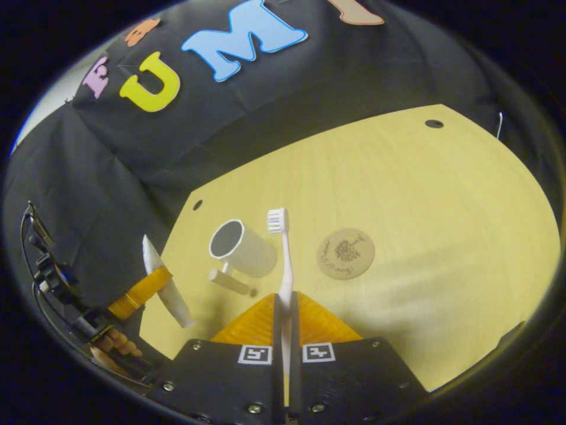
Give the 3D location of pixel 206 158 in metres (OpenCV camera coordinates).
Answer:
(-0.334, -0.270, 0.759)

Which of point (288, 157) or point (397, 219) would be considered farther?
point (288, 157)

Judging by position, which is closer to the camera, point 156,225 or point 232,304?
point 232,304

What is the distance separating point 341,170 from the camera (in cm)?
40.6

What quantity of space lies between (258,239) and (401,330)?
0.245 metres

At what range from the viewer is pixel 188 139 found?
0.686m

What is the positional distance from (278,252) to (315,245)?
6.7 centimetres

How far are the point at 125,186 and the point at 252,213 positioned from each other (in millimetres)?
904

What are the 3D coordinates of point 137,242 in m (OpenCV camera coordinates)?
(-0.778, 0.177, 0.788)

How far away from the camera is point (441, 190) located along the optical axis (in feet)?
0.795

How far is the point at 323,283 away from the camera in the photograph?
24.8 cm

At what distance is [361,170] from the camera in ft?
1.231

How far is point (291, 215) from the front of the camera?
1.237ft

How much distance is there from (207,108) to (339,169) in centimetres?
54.0

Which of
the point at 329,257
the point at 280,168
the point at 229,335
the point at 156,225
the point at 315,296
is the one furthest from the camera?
the point at 156,225

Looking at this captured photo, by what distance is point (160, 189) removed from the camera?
0.984 metres

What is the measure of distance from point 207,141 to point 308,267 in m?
0.682

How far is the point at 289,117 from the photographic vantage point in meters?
0.556

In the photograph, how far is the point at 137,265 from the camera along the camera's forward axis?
774mm

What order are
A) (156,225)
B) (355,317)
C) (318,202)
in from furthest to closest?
1. (156,225)
2. (318,202)
3. (355,317)

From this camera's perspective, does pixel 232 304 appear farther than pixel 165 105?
No

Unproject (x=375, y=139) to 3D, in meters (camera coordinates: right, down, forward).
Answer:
(0.245, -0.224, 0.432)

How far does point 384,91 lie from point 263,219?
1.809 ft
